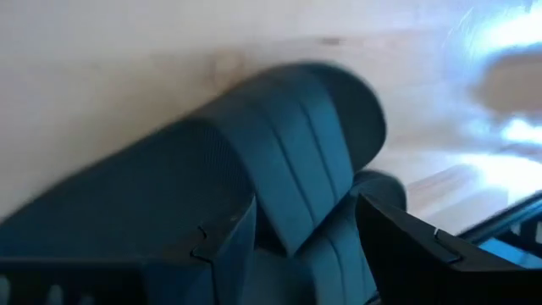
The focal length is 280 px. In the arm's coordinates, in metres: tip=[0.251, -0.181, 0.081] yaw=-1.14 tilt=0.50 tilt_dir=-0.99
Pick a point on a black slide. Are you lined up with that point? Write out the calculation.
Black slide: pixel (279, 161)
Going straight down, the gripper lands at: (266, 180)
Gap right in the picture ~ 0.009 m
Gap up in the picture ~ 0.008 m
Picture right, in the arm's axes = (cos(yaw), sin(yaw)) = (cos(-1.14), sin(-1.14)) = (0.418, -0.909)
Picture up, in the arm's axes = (-sin(yaw), cos(yaw)) = (0.909, 0.418)
Move = gap right * picture right + gap up * picture up = 0.009 * (0.418, -0.909) + 0.008 * (0.909, 0.418) = (0.011, -0.005) m
New position = tip + move = (0.251, -0.181) + (0.011, -0.005) = (0.262, -0.186) m
Length of the move = sqrt(0.011**2 + (-0.005)**2) = 0.012 m
Lined up (within 0.02 m)? 0.012 < 0.02, so yes
